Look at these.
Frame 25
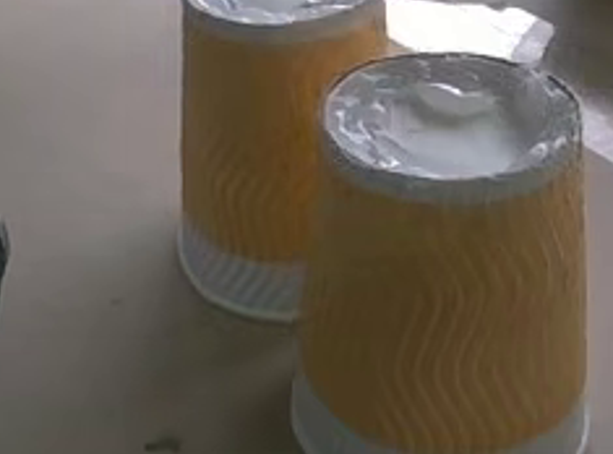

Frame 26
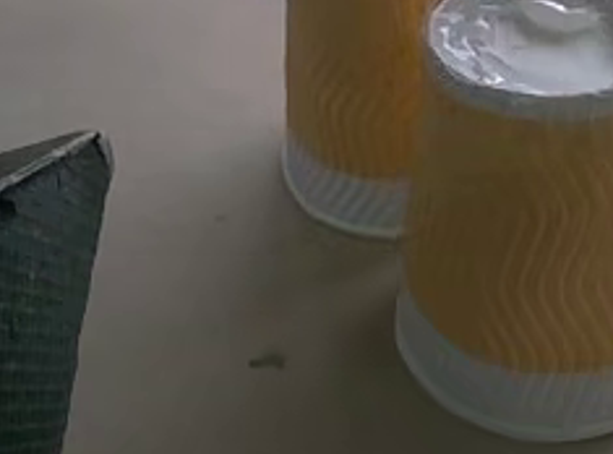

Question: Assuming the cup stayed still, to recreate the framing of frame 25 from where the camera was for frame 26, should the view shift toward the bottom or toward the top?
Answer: toward the top

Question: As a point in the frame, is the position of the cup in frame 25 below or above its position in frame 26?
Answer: below

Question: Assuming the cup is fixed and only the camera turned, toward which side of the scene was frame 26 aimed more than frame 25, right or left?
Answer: left

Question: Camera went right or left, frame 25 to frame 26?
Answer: left

